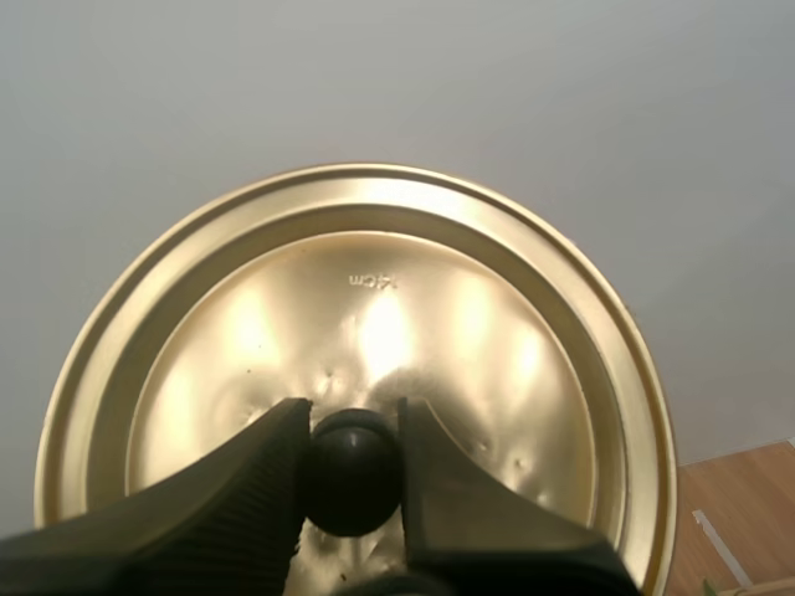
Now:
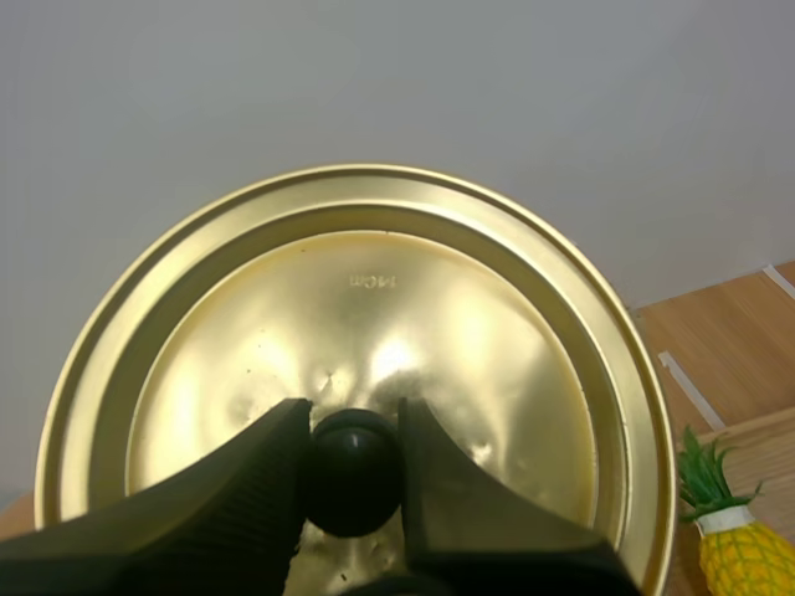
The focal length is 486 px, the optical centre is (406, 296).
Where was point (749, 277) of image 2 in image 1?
[775, 446]
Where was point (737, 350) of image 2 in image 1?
[764, 514]
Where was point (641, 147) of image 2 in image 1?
[656, 355]
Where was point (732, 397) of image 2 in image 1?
[760, 558]
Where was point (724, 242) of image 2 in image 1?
[744, 418]
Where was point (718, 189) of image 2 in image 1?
[727, 381]
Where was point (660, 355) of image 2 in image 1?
[693, 511]
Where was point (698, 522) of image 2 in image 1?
out of view
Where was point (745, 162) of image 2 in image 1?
[745, 363]
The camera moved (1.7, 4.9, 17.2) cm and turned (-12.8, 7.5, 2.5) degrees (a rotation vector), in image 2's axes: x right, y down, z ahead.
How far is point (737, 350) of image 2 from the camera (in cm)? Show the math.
Match in image 1: (764, 514)
Lens distortion: small
Corrected for the turn = (764, 514) rotated by (12.8, -7.5, -2.5) degrees = (661, 370)
Shift in x = 661 - 737 = -76 px
Pixels from centre = 661 - 406 = 255 px
Depth = (focal length * move right - pixels from centre * move ahead) / shift = (486 * 1.7 - 255 * 17.2) / (-76) = (826.2 - 4386) / (-76) = -3559.8 / (-76) = 46.8 cm
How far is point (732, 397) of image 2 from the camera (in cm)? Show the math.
Match in image 1: (760, 558)
Lens distortion: small
Corrected for the turn = (760, 558) rotated by (12.8, -7.5, -2.5) degrees = (655, 405)
Shift in x = 655 - 732 = -77 px
Pixels from centre = 655 - 406 = 249 px
Depth = (focal length * move right - pixels from centre * move ahead) / shift = (486 * 1.7 - 249 * 17.2) / (-77) = (826.2 - 4282.8) / (-77) = -3456.6 / (-77) = 44.9 cm
